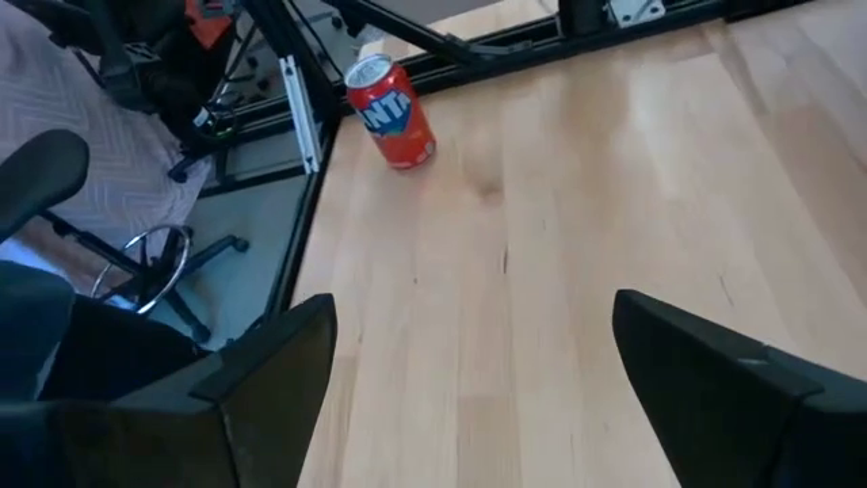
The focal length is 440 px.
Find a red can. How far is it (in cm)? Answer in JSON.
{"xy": [381, 94], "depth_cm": 43.6}
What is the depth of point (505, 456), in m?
0.311
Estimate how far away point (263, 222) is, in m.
1.901
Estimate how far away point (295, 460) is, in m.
0.084
